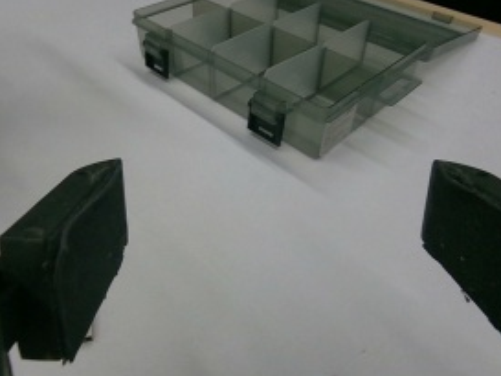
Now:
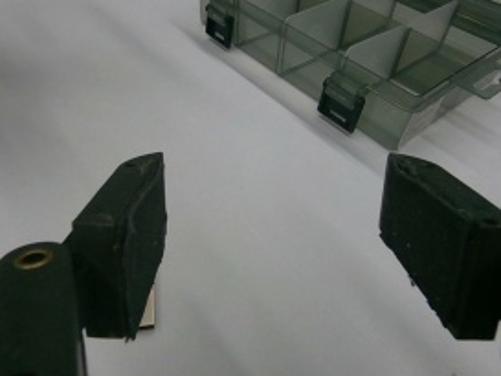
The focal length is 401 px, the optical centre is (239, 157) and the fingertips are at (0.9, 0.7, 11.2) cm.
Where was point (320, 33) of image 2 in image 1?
[247, 59]
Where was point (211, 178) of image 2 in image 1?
[150, 198]
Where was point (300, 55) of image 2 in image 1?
[229, 80]
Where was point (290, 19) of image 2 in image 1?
[216, 48]
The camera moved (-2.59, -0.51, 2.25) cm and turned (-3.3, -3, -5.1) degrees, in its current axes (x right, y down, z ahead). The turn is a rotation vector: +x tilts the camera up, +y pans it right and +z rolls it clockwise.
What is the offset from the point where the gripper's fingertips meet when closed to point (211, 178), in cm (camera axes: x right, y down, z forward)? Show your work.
Match in image 1: (150, 198)
Lens distortion: small
Corrected for the turn = (150, 198) rotated by (3.3, 3, 5.1) degrees = (170, 167)
Shift in x = 170 - 211 = -41 px
Pixels from centre = 170 - 239 = -69 px
Depth = (focal length * move right - pixels from centre * move ahead) / shift = (401 * (-2.59) - (-69) * 2.25) / (-41) = (-1038.59 - (-155.25)) / (-41) = -883.34 / (-41) = 21.5 cm
Right of the camera = (x - centre x) * depth / focal length = (211 - 239) * 21.5 / 401 = -1.5 cm
Down from the camera = (y - centre y) * depth / focal length = (178 - 157) * 21.5 / 401 = 1.1 cm
Offset = (right, down, depth) - fingertips = (-1.5, 1.1, 21.5) - (0.9, 0.7, 11.2) = (-2.4, 0.4, 10.3) cm
Would closing now pinch that exact spot? no
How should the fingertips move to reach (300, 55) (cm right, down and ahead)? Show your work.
Match in image 1: (229, 80)
Lens distortion: small
Corrected for the turn = (229, 80) rotated by (3.3, 3, 5.1) degrees = (258, 56)
Shift in x = 258 - 300 = -42 px
Pixels from centre = 258 - 239 = 19 px
Depth = (focal length * move right - pixels from centre * move ahead) / shift = (401 * (-2.59) - 19 * 2.25) / (-42) = (-1038.59 - 42.75) / (-42) = -1081.34 / (-42) = 25.7 cm
Right of the camera = (x - centre x) * depth / focal length = (300 - 239) * 25.7 / 401 = 3.9 cm
Down from the camera = (y - centre y) * depth / focal length = (55 - 157) * 25.7 / 401 = -6.5 cm
Offset = (right, down, depth) - fingertips = (3.9, -6.5, 25.7) - (0.9, 0.7, 11.2) = (3.0, -7.2, 14.5) cm
Would closing now pinch that exact spot? no
